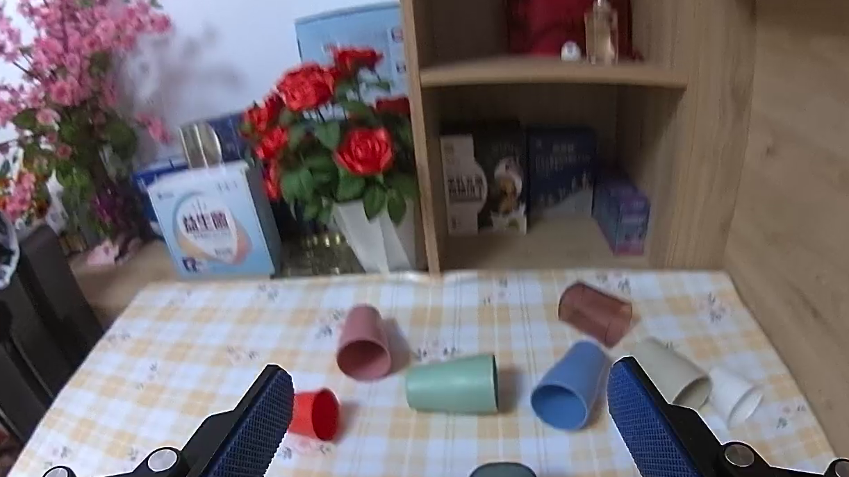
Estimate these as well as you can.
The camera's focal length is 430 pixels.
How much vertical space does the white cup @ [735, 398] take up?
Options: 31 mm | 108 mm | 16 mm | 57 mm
57 mm
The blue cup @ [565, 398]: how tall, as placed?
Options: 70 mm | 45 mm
70 mm
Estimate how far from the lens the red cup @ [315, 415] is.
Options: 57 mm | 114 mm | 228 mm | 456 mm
456 mm
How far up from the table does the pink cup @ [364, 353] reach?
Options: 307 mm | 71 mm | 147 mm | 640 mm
71 mm
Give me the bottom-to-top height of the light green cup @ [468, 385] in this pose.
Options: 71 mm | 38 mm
71 mm
